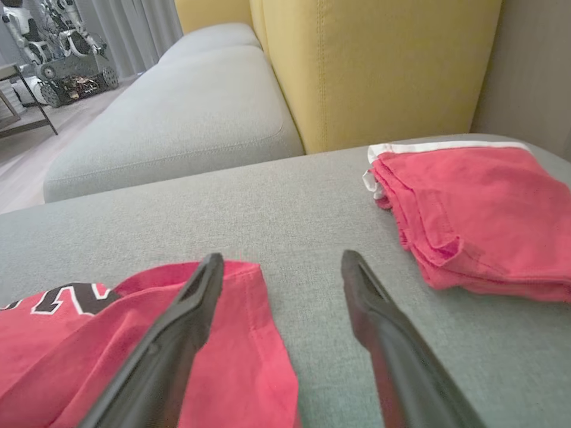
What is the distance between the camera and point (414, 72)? The depth is 0.492 metres.
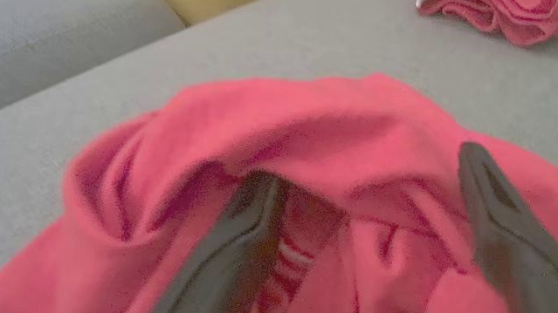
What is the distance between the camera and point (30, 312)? The depth is 0.160 metres.
